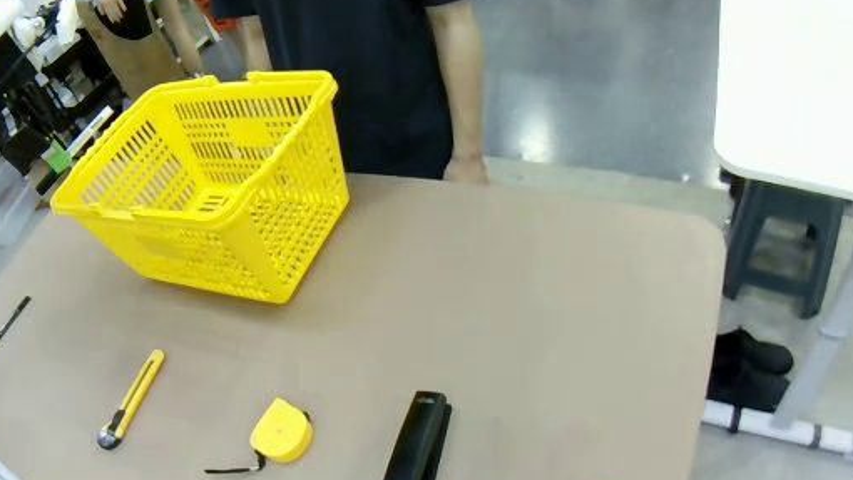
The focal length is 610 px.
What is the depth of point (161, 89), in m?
0.80
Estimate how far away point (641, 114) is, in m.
2.19
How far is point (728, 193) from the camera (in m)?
1.87
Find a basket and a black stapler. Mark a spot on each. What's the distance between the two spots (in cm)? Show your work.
Basket: pixel (236, 224), depth ≈ 58.9 cm
Black stapler: pixel (418, 447), depth ≈ 53.3 cm
Offset across the image ≈ 27.7 cm
Depth offset = 58.9 - 53.3 = 5.6 cm
Total distance = sqrt(offset across the image^2 + depth offset^2) = sqrt(27.7^2 + 5.6^2) = 28.3 cm
